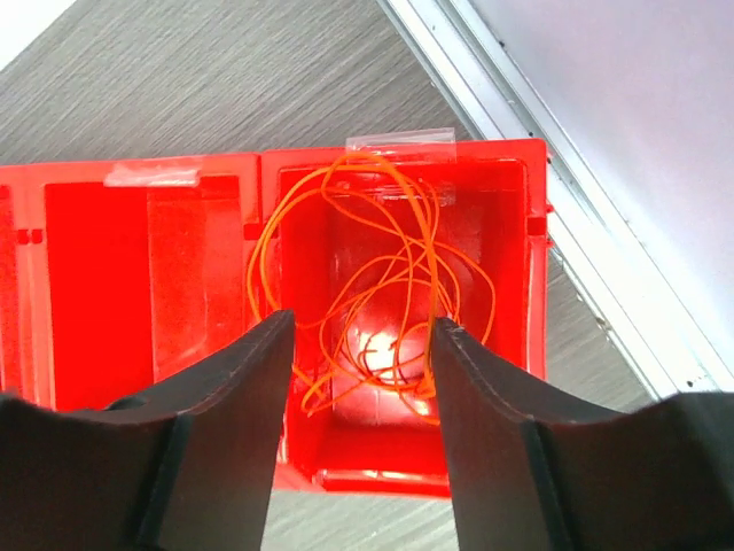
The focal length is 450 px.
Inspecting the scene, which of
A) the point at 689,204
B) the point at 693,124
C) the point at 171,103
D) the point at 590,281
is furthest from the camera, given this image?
the point at 171,103

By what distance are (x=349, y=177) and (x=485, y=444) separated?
0.150m

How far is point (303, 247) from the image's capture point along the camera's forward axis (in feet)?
0.734

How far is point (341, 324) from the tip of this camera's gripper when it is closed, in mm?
123

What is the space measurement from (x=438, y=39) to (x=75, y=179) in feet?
0.752

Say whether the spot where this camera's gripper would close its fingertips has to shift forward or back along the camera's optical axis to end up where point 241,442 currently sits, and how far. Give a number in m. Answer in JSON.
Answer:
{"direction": "back", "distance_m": 0.058}

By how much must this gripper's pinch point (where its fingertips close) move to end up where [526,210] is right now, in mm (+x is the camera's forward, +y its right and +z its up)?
(30, 66, 44)

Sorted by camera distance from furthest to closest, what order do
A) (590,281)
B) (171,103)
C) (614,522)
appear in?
(171,103), (590,281), (614,522)

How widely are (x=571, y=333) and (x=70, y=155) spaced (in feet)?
1.107

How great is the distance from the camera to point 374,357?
26.9 cm

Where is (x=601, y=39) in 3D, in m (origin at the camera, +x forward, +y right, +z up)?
(0.192, 0.101, 0.102)

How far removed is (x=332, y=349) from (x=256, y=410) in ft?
0.555

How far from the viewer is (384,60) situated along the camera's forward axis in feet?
0.858

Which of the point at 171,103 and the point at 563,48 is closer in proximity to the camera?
the point at 563,48

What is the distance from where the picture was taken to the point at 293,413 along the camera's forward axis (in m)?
0.207

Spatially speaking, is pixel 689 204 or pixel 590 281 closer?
pixel 689 204

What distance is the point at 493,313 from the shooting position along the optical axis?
23.3cm

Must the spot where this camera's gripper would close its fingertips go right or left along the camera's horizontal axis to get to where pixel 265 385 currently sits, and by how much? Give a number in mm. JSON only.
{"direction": "left", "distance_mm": 23}

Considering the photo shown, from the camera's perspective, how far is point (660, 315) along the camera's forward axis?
281 millimetres

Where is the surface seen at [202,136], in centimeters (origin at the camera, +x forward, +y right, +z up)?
(28.1, -10.5, 8.7)

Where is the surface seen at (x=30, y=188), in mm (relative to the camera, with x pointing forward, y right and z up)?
(214, -163, 41)

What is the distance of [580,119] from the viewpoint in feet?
0.840

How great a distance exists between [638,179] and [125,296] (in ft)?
0.980

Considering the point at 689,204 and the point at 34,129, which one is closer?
the point at 689,204

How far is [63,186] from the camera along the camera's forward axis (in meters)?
0.214

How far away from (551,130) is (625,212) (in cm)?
7.0

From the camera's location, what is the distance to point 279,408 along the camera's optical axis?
0.129 meters
